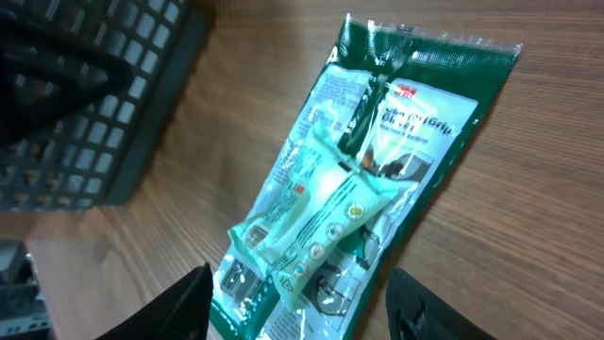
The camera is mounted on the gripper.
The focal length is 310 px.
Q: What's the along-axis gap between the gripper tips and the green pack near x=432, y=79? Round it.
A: about 6 inches
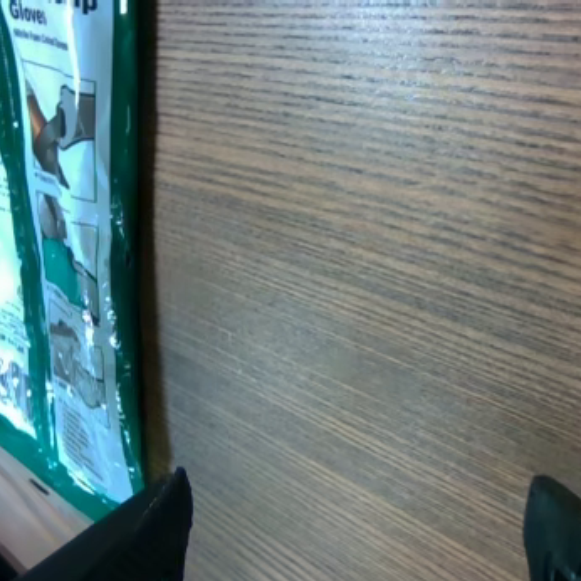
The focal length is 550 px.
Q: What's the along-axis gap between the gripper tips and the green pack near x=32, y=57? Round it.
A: about 5 inches
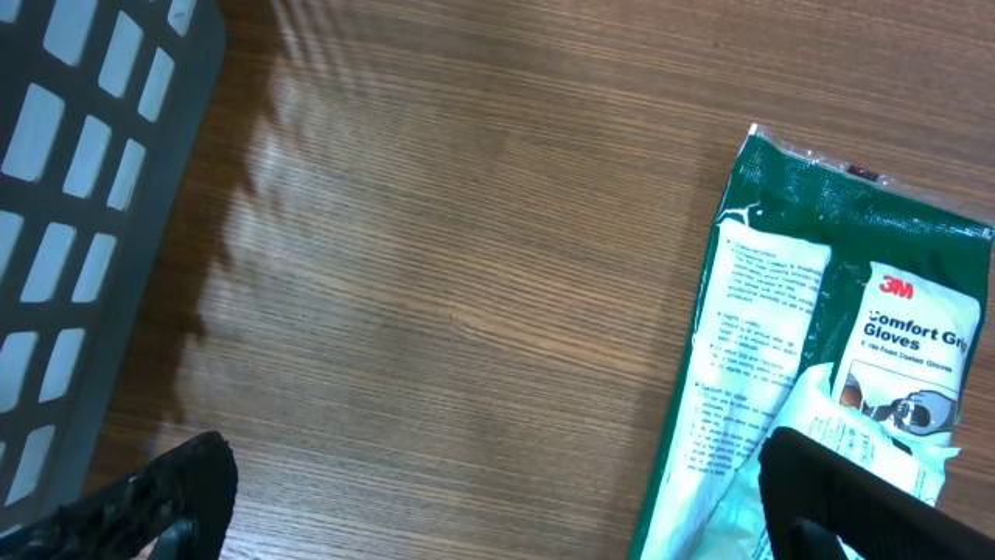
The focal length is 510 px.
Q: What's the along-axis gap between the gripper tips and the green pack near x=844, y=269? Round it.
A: about 5 inches
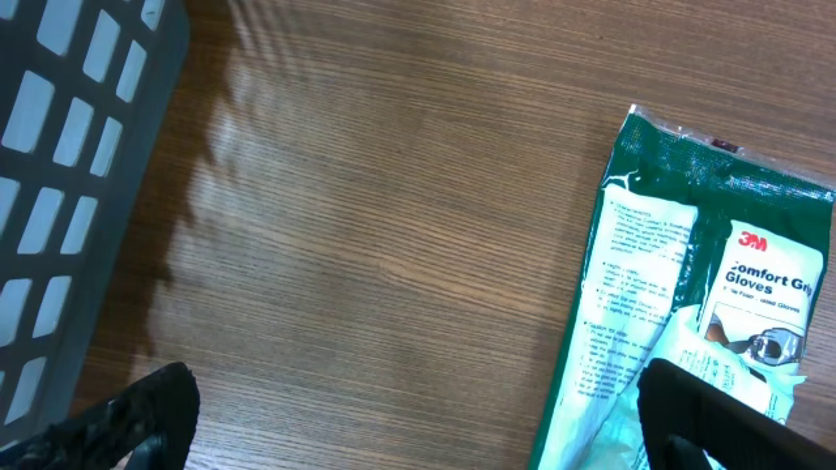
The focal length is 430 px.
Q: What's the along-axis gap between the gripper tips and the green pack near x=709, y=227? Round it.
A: about 5 inches
